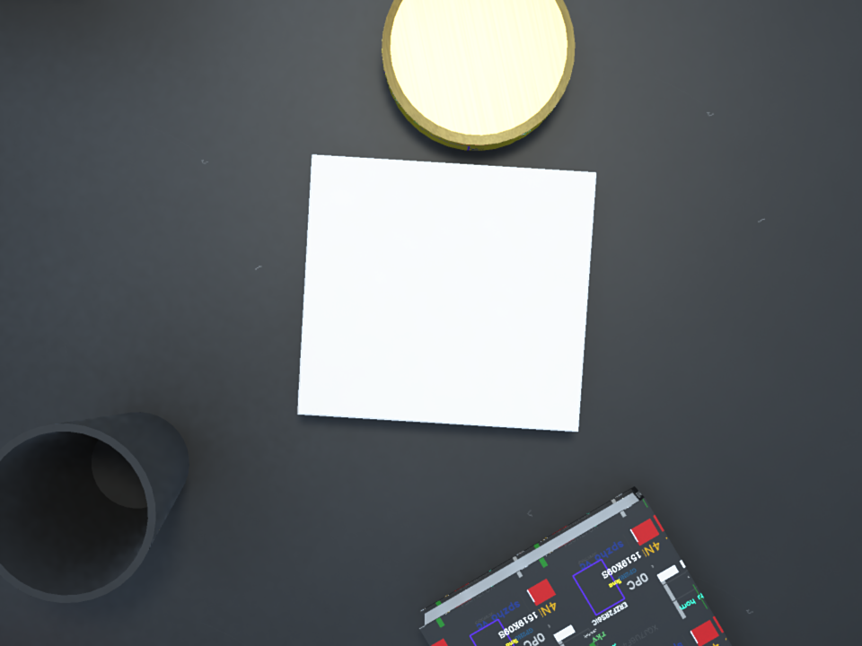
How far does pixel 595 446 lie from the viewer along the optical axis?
539 mm

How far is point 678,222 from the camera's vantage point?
533mm

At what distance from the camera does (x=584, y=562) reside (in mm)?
516

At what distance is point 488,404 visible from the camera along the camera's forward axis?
50.8cm

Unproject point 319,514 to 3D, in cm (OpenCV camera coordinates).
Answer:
(-5.3, 9.2, 54.1)

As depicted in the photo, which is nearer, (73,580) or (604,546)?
(73,580)

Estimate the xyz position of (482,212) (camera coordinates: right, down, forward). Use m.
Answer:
(0.023, -0.049, 0.503)

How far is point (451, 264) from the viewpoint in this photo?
505mm

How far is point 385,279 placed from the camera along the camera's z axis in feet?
1.657

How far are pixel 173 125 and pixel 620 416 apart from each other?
25.1 cm

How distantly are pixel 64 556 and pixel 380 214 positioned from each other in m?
0.197

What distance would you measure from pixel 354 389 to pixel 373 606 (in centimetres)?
11.2

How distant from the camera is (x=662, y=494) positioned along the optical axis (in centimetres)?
54.1

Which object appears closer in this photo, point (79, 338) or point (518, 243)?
point (518, 243)

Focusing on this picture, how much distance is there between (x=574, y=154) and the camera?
20.92 inches

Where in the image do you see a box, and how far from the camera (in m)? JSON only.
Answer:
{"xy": [445, 292], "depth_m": 0.505}

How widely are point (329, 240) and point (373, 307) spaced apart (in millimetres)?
36
